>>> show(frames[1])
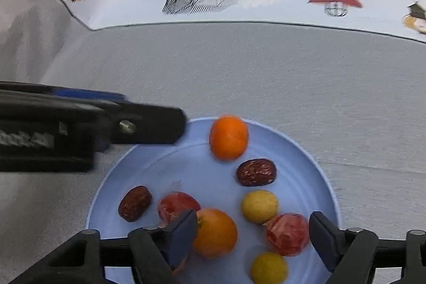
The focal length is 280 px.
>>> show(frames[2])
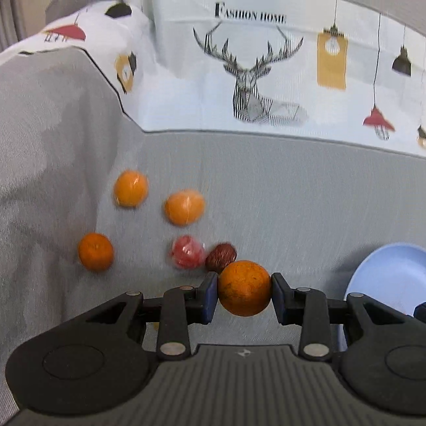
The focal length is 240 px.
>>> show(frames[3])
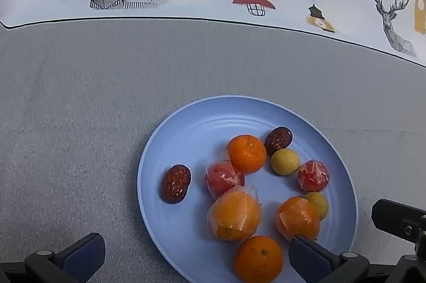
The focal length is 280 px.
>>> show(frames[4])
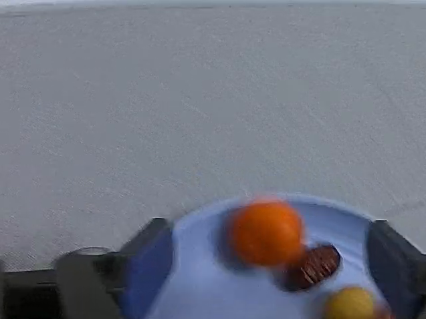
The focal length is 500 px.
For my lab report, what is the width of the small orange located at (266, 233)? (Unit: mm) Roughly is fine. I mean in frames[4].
I'd put it at 40 millimetres.
